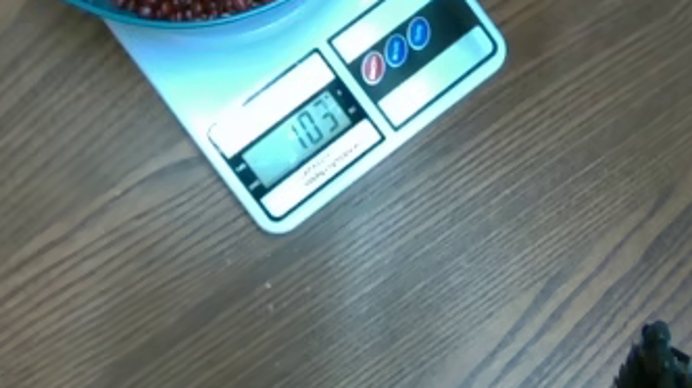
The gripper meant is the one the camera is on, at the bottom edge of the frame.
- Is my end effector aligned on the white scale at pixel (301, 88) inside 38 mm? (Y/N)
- N
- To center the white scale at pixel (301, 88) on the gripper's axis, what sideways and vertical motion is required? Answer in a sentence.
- To center the white scale at pixel (301, 88) on the tool axis, the gripper moves 3 mm to the left and 53 mm down.
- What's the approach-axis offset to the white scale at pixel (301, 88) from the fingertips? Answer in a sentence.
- Measured along the approach axis, the fingertips are short of the white scale at pixel (301, 88) by 234 mm.
